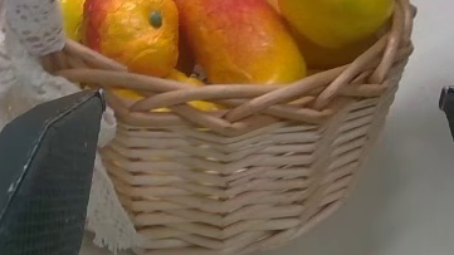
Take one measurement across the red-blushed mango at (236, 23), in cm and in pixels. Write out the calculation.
Physical span ≈ 4.6 cm
Endpoints: (188, 48), (273, 6)
Apparent span = √((273 − 188)² + (48 − 6)²) = 95 px
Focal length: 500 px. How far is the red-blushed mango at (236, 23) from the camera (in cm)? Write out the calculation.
Distance = focal length × physical span / apparent span = 500 × 4.6 / 95 = 24.2 cm
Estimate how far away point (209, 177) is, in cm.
18.0
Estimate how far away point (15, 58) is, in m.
0.167
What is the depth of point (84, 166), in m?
0.088
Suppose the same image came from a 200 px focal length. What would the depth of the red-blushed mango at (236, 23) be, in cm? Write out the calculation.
Distance = focal length × physical span / apparent span = 200 × 4.6 / 95 = 9.7 cm
